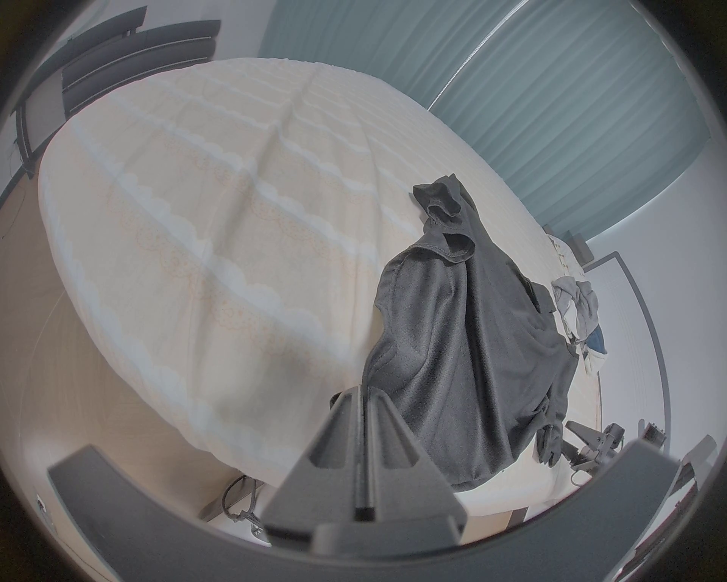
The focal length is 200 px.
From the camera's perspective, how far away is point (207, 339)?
0.288 ft

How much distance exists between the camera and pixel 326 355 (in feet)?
0.380

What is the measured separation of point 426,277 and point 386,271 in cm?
3.8

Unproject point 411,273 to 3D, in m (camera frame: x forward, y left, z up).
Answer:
(0.169, -0.042, 0.015)

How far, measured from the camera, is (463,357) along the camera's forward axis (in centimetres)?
16.2

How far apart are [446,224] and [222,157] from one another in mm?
233

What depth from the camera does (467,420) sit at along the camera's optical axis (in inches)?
5.36

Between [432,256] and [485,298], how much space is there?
83 millimetres

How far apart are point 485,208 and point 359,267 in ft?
1.366

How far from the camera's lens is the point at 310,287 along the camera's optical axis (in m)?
0.128

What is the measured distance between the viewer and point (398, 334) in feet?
0.421

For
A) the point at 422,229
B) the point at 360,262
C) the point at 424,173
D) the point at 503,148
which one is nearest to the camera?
the point at 360,262

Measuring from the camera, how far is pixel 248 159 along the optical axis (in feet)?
0.455

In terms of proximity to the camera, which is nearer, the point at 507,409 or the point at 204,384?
the point at 204,384

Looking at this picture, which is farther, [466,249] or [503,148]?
[503,148]

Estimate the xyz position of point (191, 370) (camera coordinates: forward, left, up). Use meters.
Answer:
(0.079, 0.090, -0.042)

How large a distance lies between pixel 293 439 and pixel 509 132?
1756 mm

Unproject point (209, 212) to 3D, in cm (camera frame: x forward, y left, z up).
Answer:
(11.0, 10.7, 5.4)

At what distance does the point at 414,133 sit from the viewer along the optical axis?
15.56 inches

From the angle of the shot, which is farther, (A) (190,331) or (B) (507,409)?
(B) (507,409)

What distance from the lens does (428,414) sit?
0.351ft

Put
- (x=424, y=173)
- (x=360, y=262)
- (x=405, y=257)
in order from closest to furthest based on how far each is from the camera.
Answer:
(x=360, y=262)
(x=405, y=257)
(x=424, y=173)

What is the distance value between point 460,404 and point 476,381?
0.031 m
